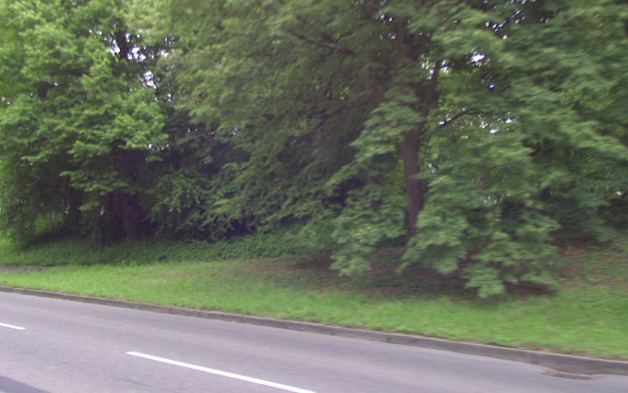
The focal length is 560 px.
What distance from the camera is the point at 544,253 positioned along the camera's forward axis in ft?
40.2

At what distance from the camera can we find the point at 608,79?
10.4 metres

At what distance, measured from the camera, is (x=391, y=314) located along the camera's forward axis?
30.6 feet

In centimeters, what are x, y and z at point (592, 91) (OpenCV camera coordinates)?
(554, -202, 1192)

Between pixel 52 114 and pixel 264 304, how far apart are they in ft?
50.1

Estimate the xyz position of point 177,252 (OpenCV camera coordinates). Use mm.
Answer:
(-5535, 2195, 22054)

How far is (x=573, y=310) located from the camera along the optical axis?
9408 millimetres

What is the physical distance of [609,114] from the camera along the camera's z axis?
12082mm

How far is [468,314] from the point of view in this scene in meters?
9.38

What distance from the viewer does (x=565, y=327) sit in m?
8.55

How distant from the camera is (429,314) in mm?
9358

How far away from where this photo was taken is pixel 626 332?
26.4 ft

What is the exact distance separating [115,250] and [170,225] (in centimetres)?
368

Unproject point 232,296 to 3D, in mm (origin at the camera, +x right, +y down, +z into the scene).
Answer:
(-1754, 2087, 11796)

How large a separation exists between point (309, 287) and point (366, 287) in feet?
4.68

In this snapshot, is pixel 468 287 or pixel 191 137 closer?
pixel 468 287

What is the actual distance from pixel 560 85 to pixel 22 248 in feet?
87.3

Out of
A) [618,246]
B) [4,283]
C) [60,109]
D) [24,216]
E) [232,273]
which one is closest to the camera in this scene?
[618,246]

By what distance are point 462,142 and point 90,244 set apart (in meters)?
20.3

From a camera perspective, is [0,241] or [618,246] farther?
[0,241]

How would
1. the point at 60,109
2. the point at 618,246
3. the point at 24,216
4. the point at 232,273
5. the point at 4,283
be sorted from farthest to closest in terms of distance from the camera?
the point at 24,216
the point at 60,109
the point at 4,283
the point at 232,273
the point at 618,246

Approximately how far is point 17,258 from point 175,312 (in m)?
19.4
